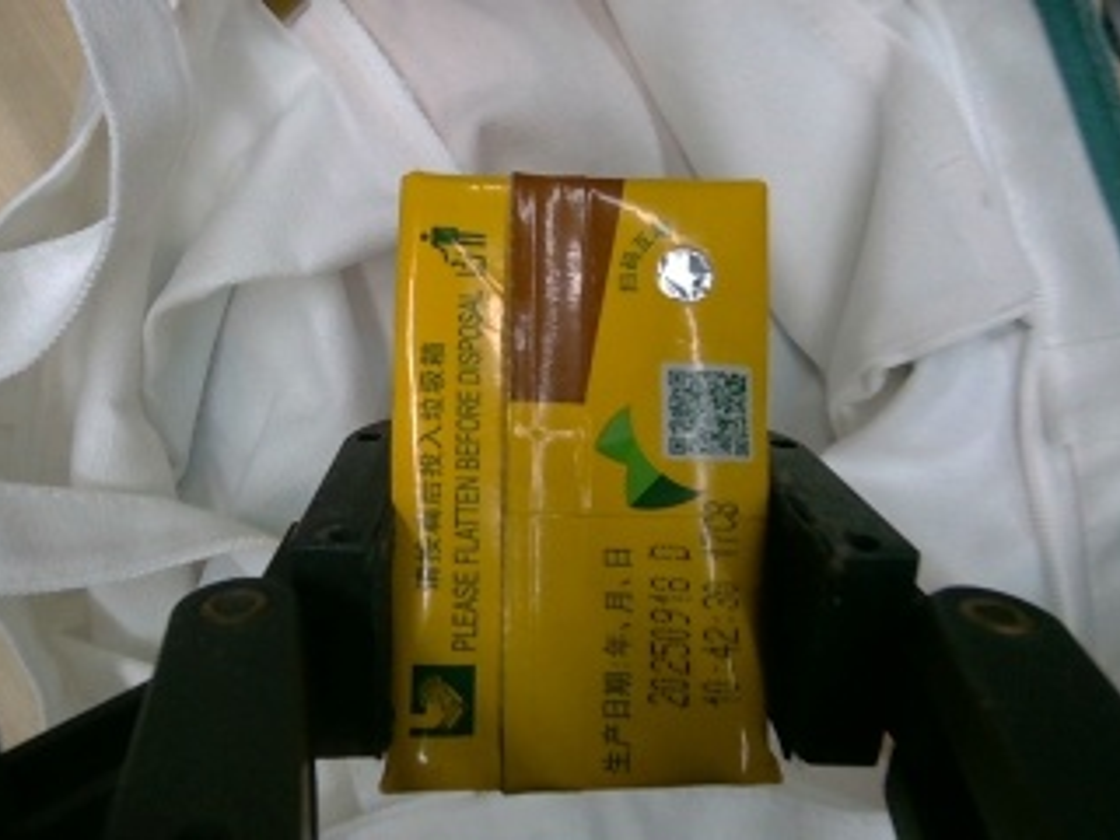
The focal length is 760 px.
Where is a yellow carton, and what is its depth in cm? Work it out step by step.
Position in the image: (579, 435)
Edges: (581, 180), (581, 785)
Size in pixels = 785 - 180 = 605 px
Actual size ≈ 6.4 cm
Distance from the camera = focal length × actual size / size in pixels = 760 × 6.4 / 605 = 8.0 cm
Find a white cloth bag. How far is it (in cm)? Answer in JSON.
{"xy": [155, 320], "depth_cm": 16.5}
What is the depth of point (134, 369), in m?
0.167
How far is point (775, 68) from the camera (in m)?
0.191
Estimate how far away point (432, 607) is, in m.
0.080
